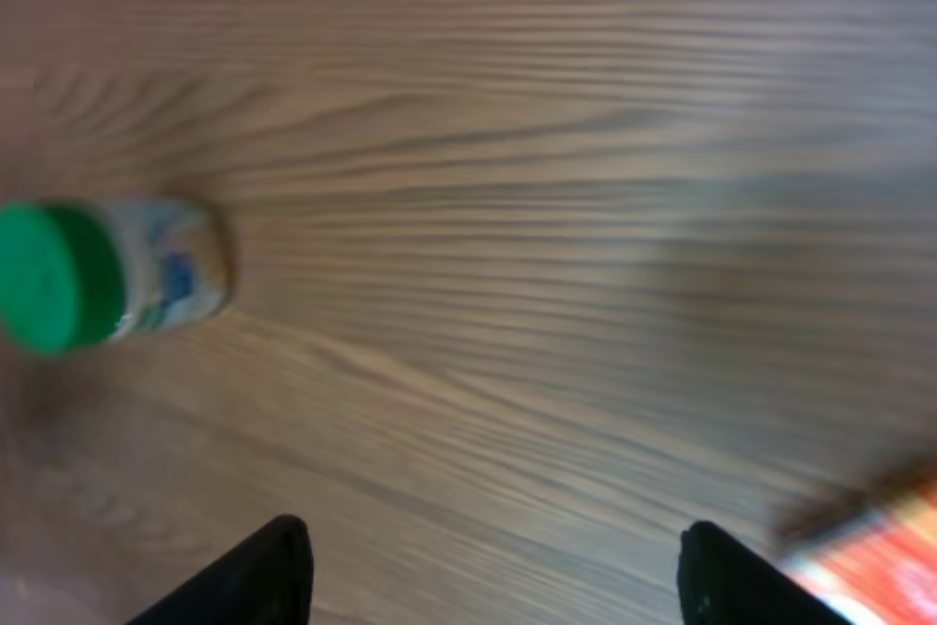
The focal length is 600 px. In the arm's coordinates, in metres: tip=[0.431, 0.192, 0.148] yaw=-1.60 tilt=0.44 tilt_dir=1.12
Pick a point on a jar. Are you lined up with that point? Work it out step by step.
Jar: pixel (106, 270)
Spot straight below the gripper: (660, 330)
Gap right in the image ≈ -0.222 m
Gap up in the image ≈ 0.018 m
Image right, in the arm's axes = (cos(yaw), sin(yaw)) = (cos(-1.60), sin(-1.60)) = (-0.029, -1.000)
Image up, in the arm's axes = (-sin(yaw), cos(yaw)) = (1.000, -0.029)
Move = gap right · image right + gap up · image up = -0.222 · (-0.029, -1.000) + 0.018 · (1.000, -0.029) = (0.024, 0.221) m
Goal = tip + move = (0.431, 0.192) + (0.024, 0.221) = (0.455, 0.413) m
Distance to move = √(0.024² + 0.221²) = 0.222 m
Lined up (within 0.02 m)? 0.222 ≥ 0.02, so no
